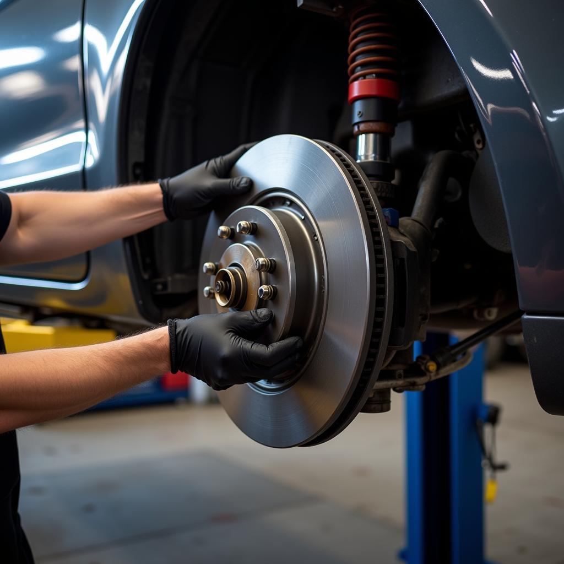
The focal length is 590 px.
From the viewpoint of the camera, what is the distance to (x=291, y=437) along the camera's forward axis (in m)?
0.72

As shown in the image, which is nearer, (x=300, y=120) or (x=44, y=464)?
(x=300, y=120)

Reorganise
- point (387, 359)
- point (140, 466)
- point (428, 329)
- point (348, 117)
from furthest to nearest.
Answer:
point (140, 466) → point (428, 329) → point (348, 117) → point (387, 359)

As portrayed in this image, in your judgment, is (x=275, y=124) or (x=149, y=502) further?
(x=149, y=502)

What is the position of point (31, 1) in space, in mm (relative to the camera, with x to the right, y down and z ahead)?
(-479, -536, 1121)

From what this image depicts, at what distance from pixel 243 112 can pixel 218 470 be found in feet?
6.42

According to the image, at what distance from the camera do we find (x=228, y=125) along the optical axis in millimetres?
1107

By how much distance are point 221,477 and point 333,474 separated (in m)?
0.49

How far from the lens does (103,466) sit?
271 cm

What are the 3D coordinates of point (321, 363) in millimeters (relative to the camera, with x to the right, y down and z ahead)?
(47, 95, 685)

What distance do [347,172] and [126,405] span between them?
3538mm

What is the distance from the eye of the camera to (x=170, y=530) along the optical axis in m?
1.98

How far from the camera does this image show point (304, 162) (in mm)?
718

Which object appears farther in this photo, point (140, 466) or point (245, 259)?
point (140, 466)

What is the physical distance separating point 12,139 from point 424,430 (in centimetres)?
124

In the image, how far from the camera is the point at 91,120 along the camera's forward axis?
1.00m

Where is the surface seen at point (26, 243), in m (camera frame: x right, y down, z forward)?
(-0.46, -0.07, 1.06)

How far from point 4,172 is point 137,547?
4.04 feet

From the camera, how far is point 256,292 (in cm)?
73

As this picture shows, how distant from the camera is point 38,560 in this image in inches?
68.6

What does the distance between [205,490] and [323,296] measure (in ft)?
6.31

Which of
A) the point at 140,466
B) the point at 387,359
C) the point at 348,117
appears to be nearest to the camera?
the point at 387,359

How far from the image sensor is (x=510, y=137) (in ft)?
1.72
